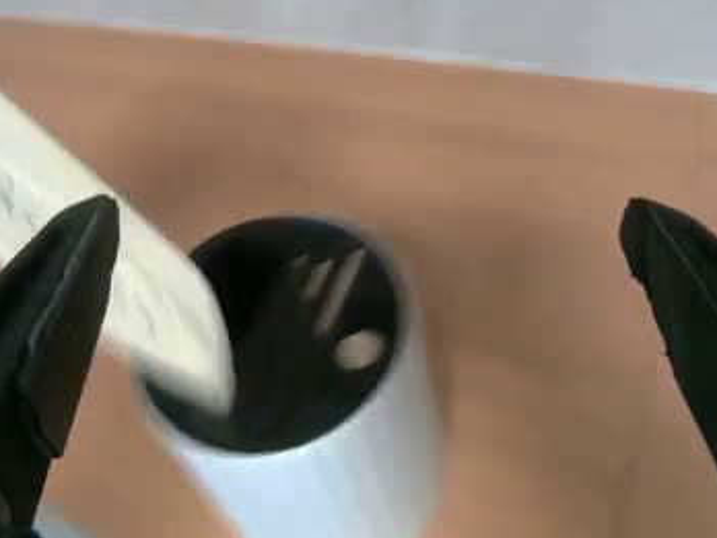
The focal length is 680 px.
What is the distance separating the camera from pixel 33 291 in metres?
0.090

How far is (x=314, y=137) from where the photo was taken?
69.9cm

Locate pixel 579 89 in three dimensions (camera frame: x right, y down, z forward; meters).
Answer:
(0.216, -0.177, 0.663)

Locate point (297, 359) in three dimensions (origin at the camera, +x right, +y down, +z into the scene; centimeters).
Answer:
(-3.0, 4.4, 33.1)

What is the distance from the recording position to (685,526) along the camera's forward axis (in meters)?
0.435

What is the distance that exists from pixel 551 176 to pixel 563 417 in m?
0.225

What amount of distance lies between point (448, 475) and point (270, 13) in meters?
0.562

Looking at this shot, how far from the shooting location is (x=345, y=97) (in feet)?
2.373

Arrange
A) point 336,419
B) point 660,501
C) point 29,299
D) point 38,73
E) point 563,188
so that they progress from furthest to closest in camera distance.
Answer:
point 38,73 > point 563,188 > point 660,501 > point 336,419 > point 29,299

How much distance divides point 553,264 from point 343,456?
11.82 inches

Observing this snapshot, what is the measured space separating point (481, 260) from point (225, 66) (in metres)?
0.420

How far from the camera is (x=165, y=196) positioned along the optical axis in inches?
27.23

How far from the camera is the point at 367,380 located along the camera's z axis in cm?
31.9

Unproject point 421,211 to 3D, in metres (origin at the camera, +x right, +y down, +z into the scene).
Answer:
(0.056, -0.054, 0.614)

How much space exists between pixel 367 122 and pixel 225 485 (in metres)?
0.455

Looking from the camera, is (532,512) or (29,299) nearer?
(29,299)

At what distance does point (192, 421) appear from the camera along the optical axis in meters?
0.322

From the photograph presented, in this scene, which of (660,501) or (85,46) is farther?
(85,46)

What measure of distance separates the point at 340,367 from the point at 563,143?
1.292ft

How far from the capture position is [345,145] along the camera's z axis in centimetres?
68.3

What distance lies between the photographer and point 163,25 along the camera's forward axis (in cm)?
86.6

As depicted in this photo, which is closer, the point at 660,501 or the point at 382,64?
the point at 660,501

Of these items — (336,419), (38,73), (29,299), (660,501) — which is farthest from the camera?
(38,73)
